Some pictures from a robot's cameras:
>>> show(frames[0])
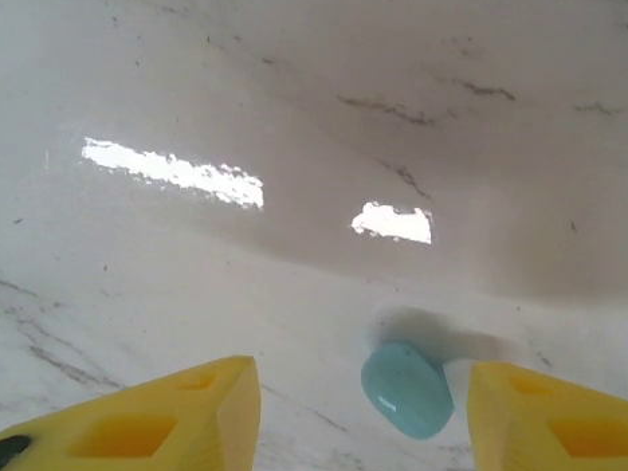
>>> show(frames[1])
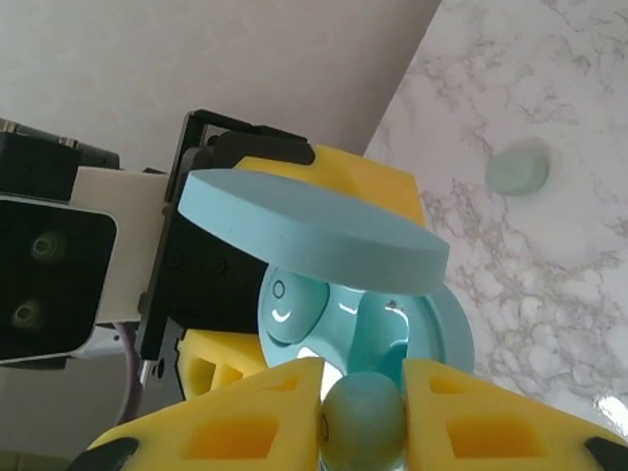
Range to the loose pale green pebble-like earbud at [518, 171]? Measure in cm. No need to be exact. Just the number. 50
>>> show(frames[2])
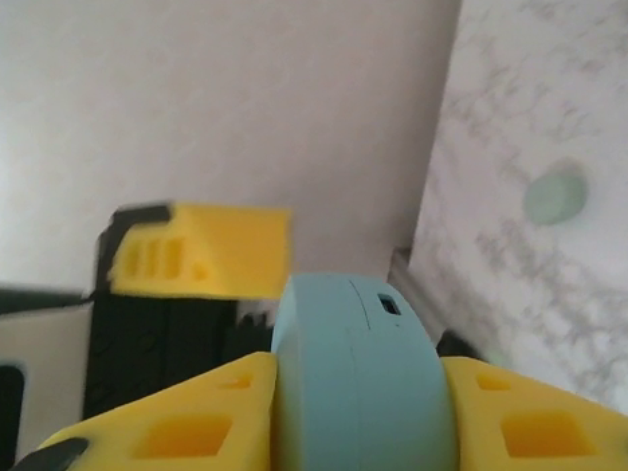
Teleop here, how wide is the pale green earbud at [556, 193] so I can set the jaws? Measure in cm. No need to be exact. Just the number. 6
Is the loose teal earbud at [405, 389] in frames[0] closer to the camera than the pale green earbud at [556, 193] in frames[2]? Yes
